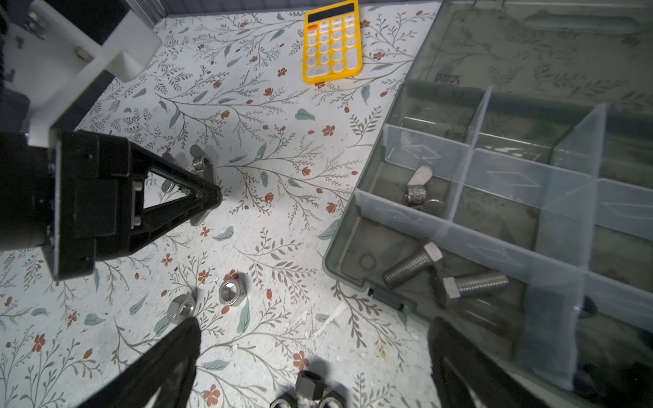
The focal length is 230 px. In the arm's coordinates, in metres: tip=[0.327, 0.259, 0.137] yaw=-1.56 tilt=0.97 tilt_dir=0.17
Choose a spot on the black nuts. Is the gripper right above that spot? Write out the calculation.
Black nuts: pixel (307, 385)
Going straight down, the gripper lands at: (346, 327)
Error right in the image ≈ -0.031 m
Error up in the image ≈ -0.037 m
Image right, in the arm's axes = (cos(yaw), sin(yaw)) = (cos(-1.56), sin(-1.56)) = (0.011, -1.000)
Image up, in the arm's axes = (-sin(yaw), cos(yaw)) = (1.000, 0.011)
Move = error right × image right + error up × image up = -0.031 × (0.011, -1.000) + (-0.037) × (1.000, 0.011) = (-0.037, 0.031) m
Goal = tip + move = (0.327, 0.259) + (-0.037, 0.031) = (0.290, 0.290) m
Length of the move = √((-0.037)² + 0.031²) = 0.048 m
Lined up (within 0.02 m)? 0.048 ≥ 0.02, so no
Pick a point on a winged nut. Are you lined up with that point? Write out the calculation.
Winged nut: pixel (418, 190)
Going straight down, the gripper lands at: (346, 327)
Error right in the image ≈ 0.078 m
Error up in the image ≈ 0.104 m
Image right, in the arm's axes = (cos(yaw), sin(yaw)) = (cos(-1.56), sin(-1.56)) = (0.011, -1.000)
Image up, in the arm's axes = (-sin(yaw), cos(yaw)) = (1.000, 0.011)
Move = error right × image right + error up × image up = 0.078 × (0.011, -1.000) + 0.104 × (1.000, 0.011) = (0.105, -0.077) m
Goal = tip + move = (0.327, 0.259) + (0.105, -0.077) = (0.432, 0.182) m
Length of the move = √(0.105² + (-0.077)²) = 0.130 m
Lined up (within 0.02 m)? 0.130 ≥ 0.02, so no
